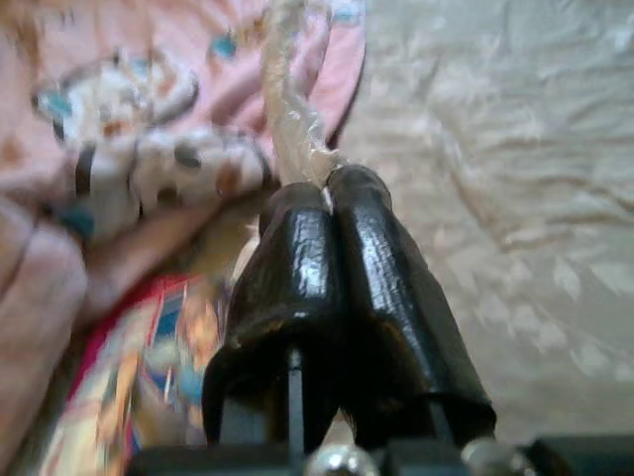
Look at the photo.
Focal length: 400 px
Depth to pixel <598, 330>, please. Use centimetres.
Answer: 30.3 centimetres
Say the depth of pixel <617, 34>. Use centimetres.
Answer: 54.7 centimetres
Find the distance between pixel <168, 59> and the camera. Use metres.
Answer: 0.520 metres
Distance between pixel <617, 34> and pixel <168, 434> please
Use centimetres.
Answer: 71.7 centimetres
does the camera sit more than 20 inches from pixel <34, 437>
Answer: nope
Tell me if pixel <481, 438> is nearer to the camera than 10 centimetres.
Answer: yep
